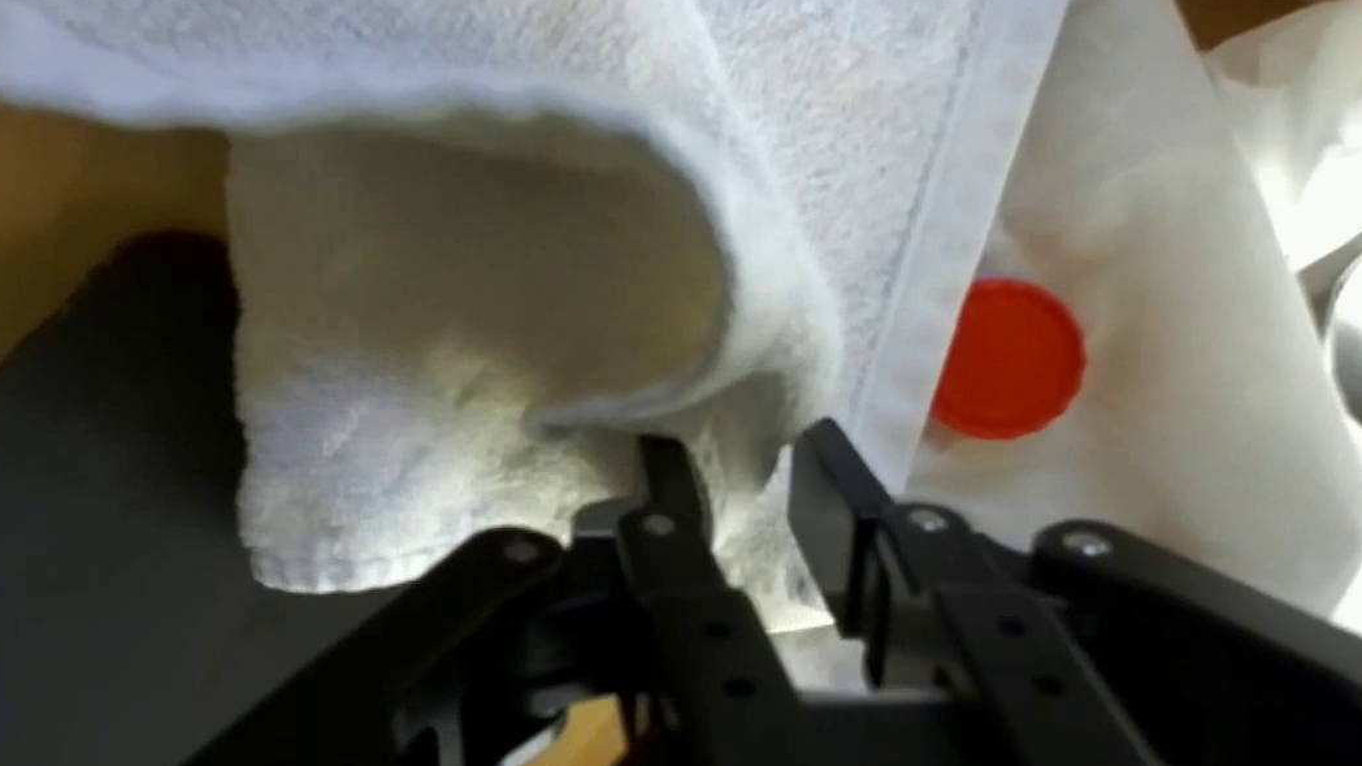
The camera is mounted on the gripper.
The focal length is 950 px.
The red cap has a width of 1.0 in.
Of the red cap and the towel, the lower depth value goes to the towel.
